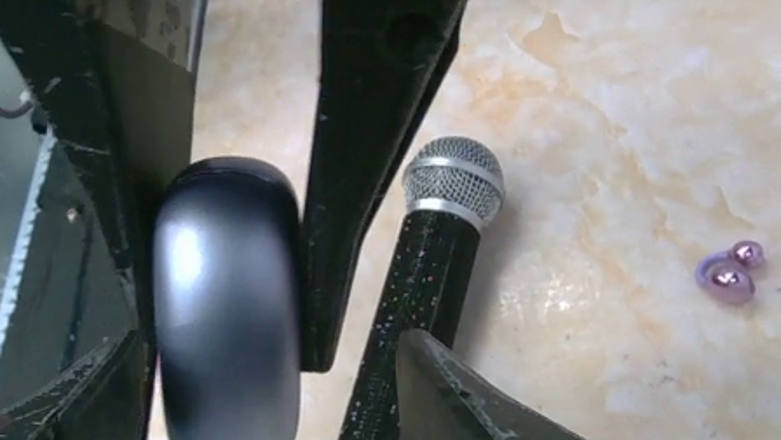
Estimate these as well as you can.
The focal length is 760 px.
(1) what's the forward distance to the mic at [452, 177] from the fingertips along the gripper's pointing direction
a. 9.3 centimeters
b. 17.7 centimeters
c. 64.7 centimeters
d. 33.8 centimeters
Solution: b. 17.7 centimeters
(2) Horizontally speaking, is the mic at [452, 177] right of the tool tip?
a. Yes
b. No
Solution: a. Yes
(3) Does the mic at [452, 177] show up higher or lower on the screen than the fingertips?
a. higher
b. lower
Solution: a. higher
